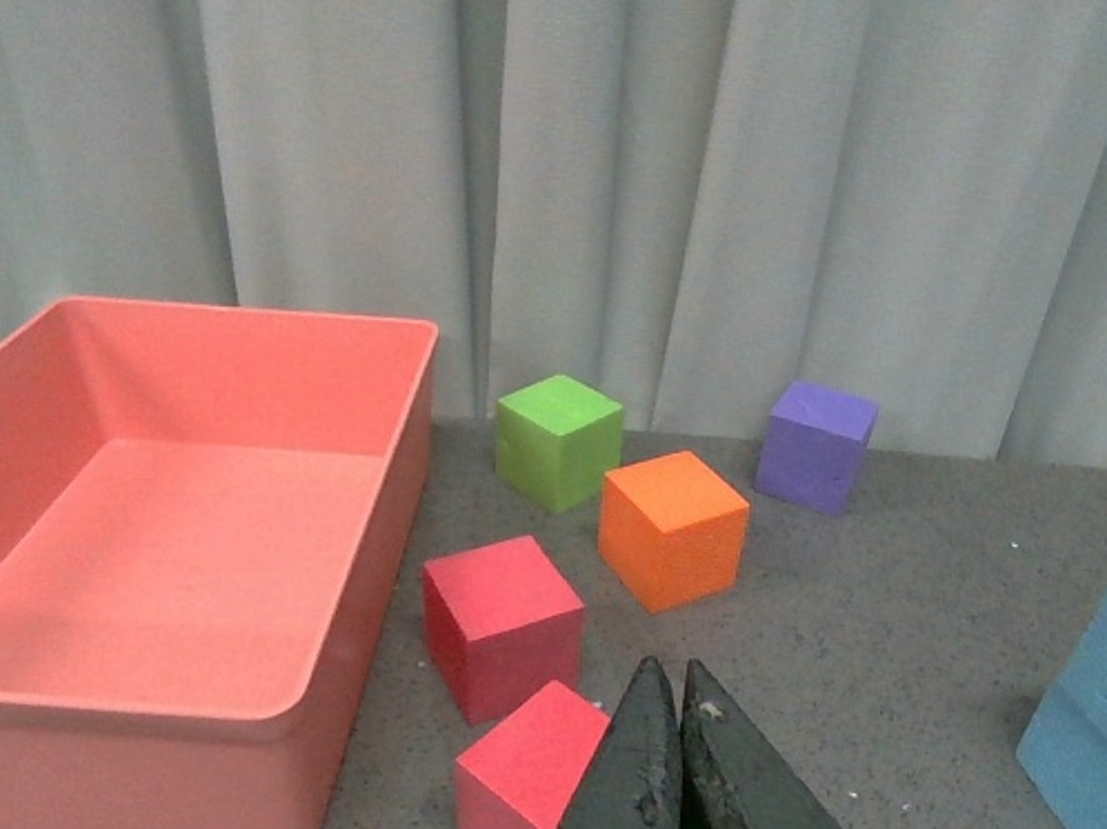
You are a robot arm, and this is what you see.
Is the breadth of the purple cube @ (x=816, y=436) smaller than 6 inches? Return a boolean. true
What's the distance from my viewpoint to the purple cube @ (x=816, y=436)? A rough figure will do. Its depth is about 23 inches.
